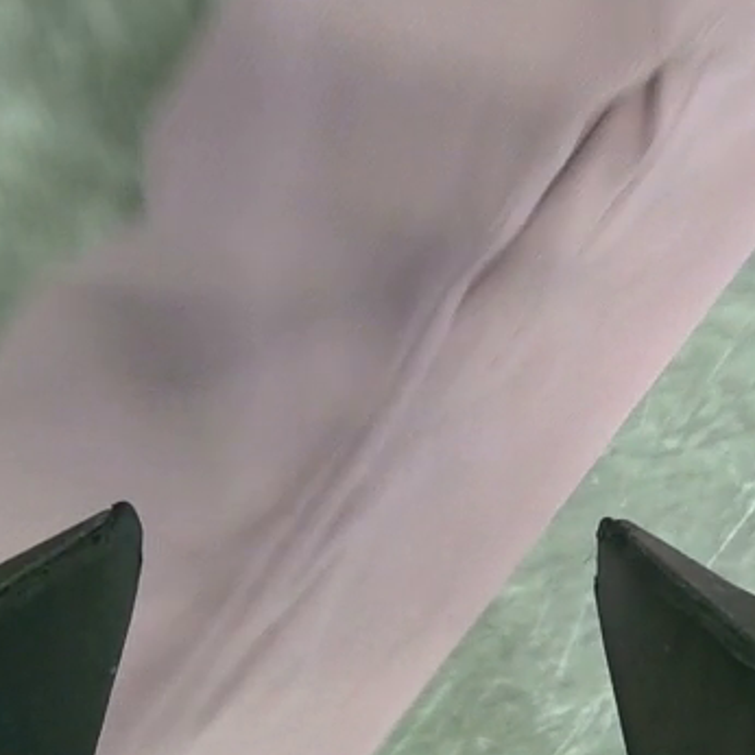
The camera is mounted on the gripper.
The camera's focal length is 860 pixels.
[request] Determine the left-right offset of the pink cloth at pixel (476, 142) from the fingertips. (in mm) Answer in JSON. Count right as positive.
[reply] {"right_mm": 25}
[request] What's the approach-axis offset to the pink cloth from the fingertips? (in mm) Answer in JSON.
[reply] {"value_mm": 121}
